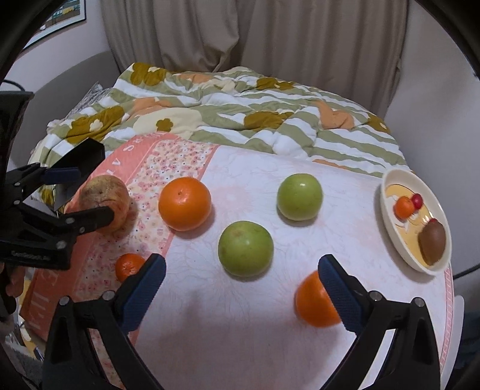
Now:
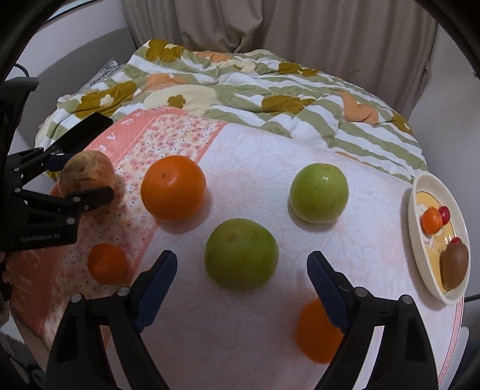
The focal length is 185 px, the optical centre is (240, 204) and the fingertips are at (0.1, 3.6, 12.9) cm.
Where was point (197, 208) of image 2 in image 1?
[205, 218]
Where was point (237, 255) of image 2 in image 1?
[243, 248]
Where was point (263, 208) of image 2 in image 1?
[257, 214]
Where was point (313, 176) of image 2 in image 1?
[293, 184]
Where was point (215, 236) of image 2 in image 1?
[225, 236]
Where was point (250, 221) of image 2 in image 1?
[250, 222]
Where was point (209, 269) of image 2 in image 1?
[223, 261]
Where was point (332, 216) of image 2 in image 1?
[312, 213]
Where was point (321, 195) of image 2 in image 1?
[301, 198]
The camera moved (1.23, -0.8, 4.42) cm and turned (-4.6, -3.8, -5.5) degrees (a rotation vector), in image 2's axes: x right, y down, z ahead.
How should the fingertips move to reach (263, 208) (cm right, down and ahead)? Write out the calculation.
Match in image 1: (257, 214)
Lens distortion: small
Corrected for the turn = (257, 214) rotated by (4.6, 3.8, 5.5) degrees = (269, 201)
Shift in y = 201 − 208 = -7 px, too small to triangulate
Depth ≈ 17.3 cm
Right of the camera = (x − centre x) × depth ÷ focal length = (263 − 240) × 17.3 ÷ 185 = 2.2 cm
Down from the camera = (y − centre y) × depth ÷ focal length = (208 − 204) × 17.3 ÷ 185 = 0.4 cm
Offset = (right, down, depth) − fingertips = (2.2, 0.4, 17.3) − (0.1, 3.6, 12.9) = (2.1, -3.2, 4.4) cm
If I closed now, would that point be between the fingertips? no
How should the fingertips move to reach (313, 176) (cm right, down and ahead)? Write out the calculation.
Match in image 1: (293, 184)
Lens distortion: small
Corrected for the turn = (293, 184) rotated by (4.6, 3.8, 5.5) degrees = (310, 174)
Shift in x = 310 − 313 = -3 px, too small to triangulate
Depth ≈ 13.7 cm
Right of the camera ≈ 5.7 cm
Down from the camera ≈ -2.2 cm
Offset = (right, down, depth) − fingertips = (5.7, -2.2, 13.7) − (0.1, 3.6, 12.9) = (5.6, -5.8, 0.8) cm
If I closed now, would that point be between the fingertips? no
